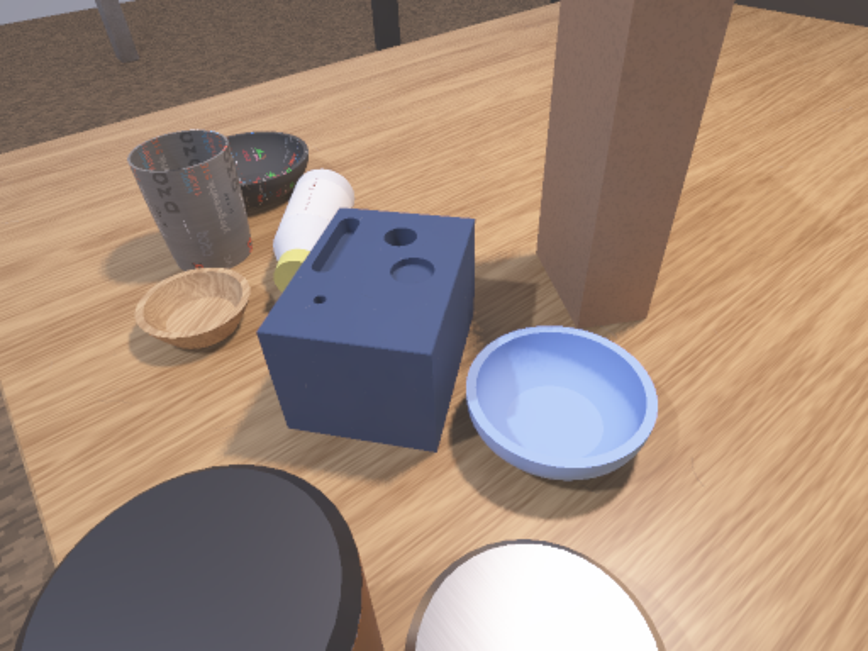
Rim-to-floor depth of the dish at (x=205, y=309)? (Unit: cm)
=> 1.5
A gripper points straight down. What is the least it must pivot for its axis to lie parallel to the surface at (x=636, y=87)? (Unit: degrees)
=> 0
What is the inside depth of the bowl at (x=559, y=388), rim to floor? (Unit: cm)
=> 2.5
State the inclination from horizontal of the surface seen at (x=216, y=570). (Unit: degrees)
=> 0
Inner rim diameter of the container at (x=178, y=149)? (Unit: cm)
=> 5.9
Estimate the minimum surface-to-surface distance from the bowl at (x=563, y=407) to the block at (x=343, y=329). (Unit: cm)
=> 1.0
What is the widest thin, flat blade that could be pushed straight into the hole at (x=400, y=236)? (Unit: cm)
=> 1.8
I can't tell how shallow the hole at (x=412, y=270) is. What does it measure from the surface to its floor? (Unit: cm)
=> 0.4
